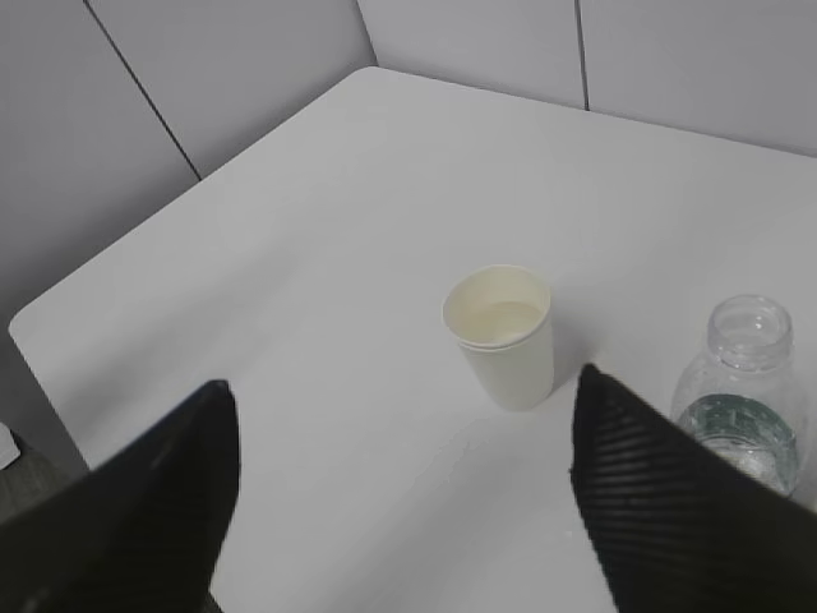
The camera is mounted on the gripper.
- How wide is the cup at (498, 309) from the gripper's point of view?
- roughly 6.4 centimetres
- Which is closer: the bottle at (738, 401), the cup at (498, 309)?
- the bottle
- What does the cup at (498, 309) measure lengthwise?
- roughly 10.4 centimetres
- Estimate the real-world distance between the cup at (498, 309) and the bottle at (738, 401).
- roughly 20.3 centimetres
